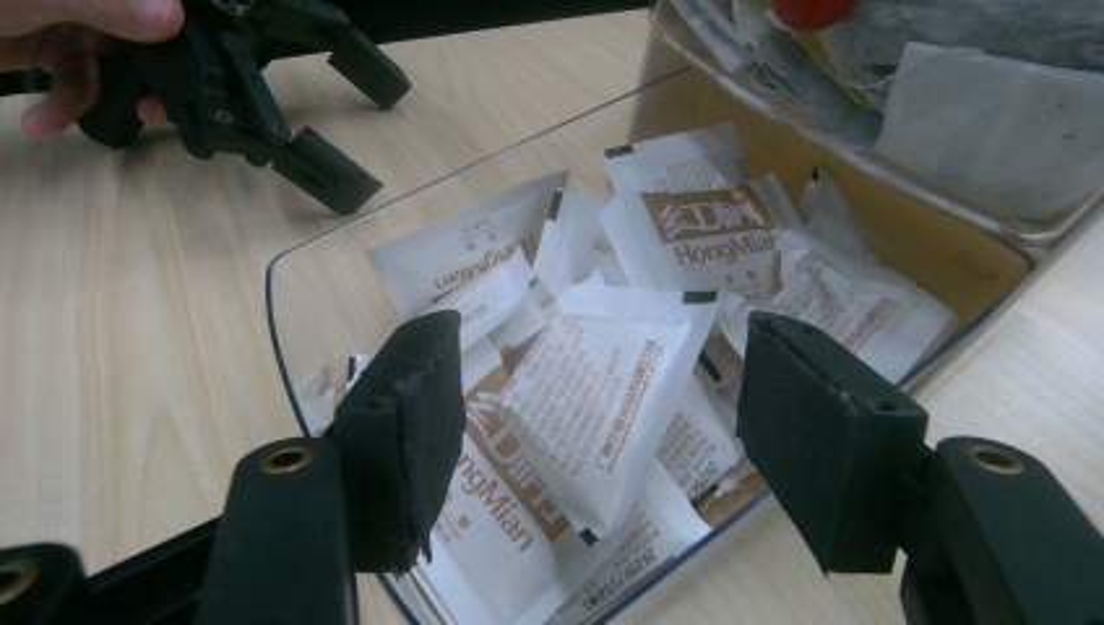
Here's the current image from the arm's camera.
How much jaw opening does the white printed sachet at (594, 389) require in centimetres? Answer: 4.1
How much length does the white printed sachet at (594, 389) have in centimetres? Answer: 6.0
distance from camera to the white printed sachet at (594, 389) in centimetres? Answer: 14.3
